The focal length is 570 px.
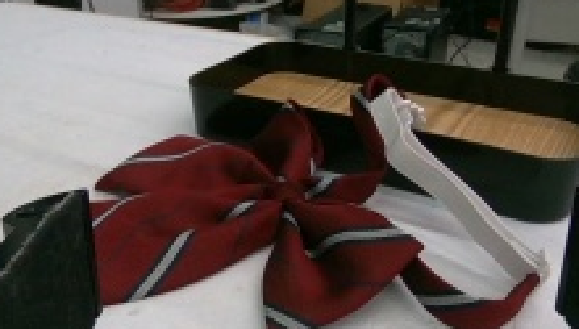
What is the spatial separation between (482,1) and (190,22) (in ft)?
4.519

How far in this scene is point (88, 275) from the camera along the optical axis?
0.311 ft

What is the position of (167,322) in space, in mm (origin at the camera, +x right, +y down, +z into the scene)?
(-41, 52, 185)

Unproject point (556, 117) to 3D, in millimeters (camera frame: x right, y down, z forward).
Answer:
(140, -25, 308)

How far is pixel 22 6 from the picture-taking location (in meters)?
0.633

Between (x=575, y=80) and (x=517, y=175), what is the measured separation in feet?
3.175

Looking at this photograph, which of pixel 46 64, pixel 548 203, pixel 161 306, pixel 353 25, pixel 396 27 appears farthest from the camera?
pixel 396 27

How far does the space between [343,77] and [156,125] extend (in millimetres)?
119

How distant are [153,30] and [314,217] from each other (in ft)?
1.231

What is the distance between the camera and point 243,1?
287.4cm

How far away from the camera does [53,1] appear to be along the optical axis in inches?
54.86

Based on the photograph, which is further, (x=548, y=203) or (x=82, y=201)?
(x=548, y=203)

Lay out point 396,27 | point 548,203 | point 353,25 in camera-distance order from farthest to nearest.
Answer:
1. point 396,27
2. point 353,25
3. point 548,203

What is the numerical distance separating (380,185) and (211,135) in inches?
3.82

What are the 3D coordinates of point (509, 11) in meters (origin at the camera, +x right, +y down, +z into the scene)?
(0.112, -0.078, 0.302)

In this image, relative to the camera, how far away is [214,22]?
9.389 feet

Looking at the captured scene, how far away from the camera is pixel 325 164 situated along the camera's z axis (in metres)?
0.278

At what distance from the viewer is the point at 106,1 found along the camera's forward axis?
238.1 centimetres

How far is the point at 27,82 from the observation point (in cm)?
40.0

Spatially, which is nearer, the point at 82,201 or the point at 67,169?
the point at 82,201

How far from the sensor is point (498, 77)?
0.317 m

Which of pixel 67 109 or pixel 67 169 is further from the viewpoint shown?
pixel 67 109

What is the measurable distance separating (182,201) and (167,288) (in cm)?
4.2
